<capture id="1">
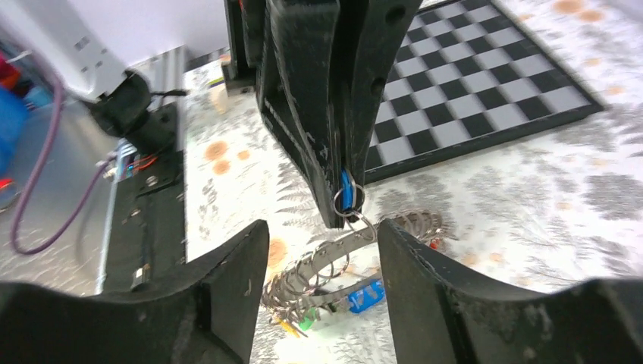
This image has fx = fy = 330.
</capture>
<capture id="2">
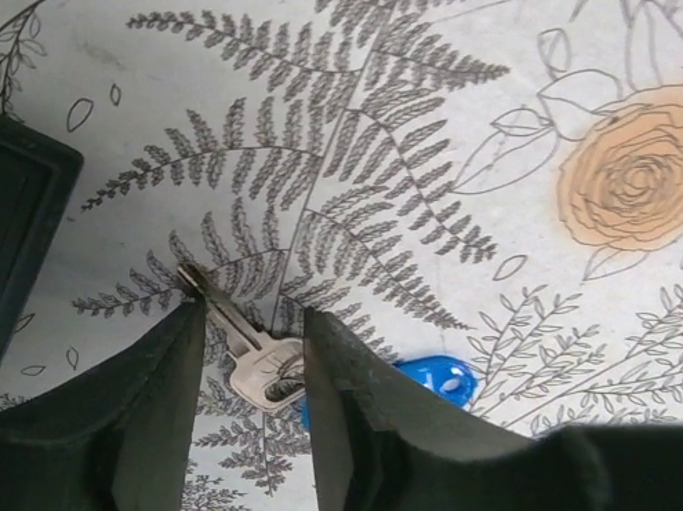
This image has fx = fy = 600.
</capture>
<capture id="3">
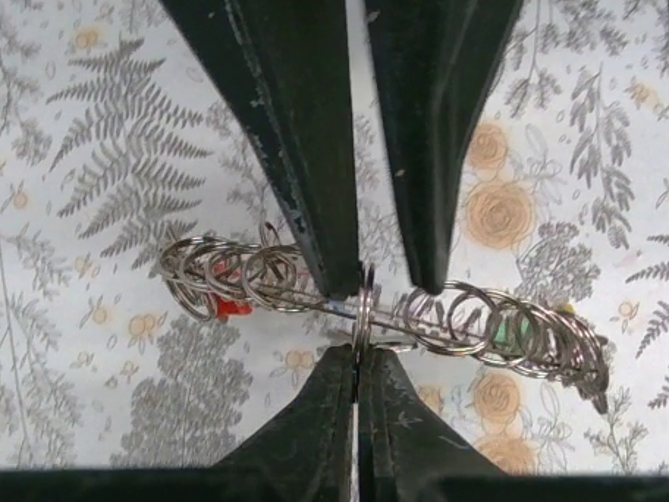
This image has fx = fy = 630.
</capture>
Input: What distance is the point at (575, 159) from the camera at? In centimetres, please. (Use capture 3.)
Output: 36.5 cm
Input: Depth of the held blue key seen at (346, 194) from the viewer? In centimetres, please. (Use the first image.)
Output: 16.8 cm
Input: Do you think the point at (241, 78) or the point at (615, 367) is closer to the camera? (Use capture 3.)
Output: the point at (241, 78)
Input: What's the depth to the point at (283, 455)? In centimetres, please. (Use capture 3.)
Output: 8.1 cm
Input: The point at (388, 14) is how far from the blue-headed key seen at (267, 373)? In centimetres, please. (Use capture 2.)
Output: 9.6 cm
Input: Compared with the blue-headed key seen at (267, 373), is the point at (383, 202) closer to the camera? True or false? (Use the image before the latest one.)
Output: true
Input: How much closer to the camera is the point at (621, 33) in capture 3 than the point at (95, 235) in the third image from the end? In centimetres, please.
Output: 11.7 cm
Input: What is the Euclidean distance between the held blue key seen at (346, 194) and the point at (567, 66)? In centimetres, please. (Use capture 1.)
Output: 46.6 cm
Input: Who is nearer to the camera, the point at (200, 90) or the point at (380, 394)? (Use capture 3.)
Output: the point at (380, 394)
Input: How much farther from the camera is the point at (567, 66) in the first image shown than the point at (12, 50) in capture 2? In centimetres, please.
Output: 34.1 cm
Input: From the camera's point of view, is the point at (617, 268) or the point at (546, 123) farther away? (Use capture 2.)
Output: the point at (617, 268)
